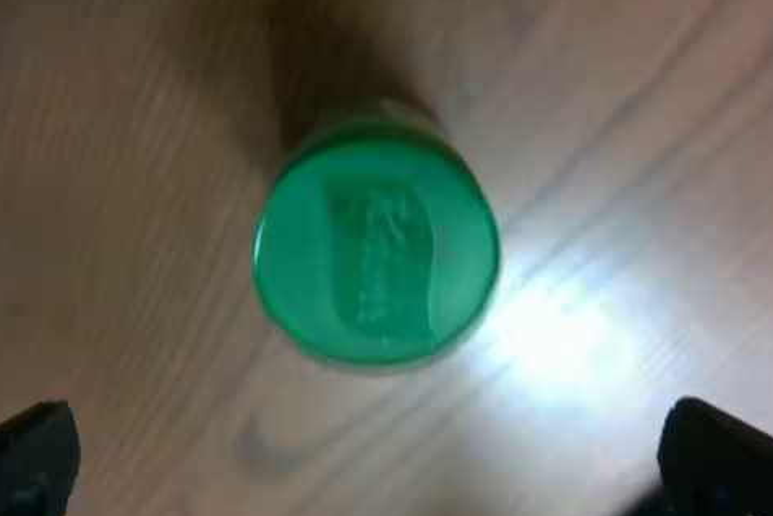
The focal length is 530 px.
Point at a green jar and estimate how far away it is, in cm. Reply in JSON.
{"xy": [378, 257], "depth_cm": 13.5}
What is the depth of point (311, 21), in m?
0.189
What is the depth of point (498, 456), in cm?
26.9
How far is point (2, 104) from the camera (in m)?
0.201
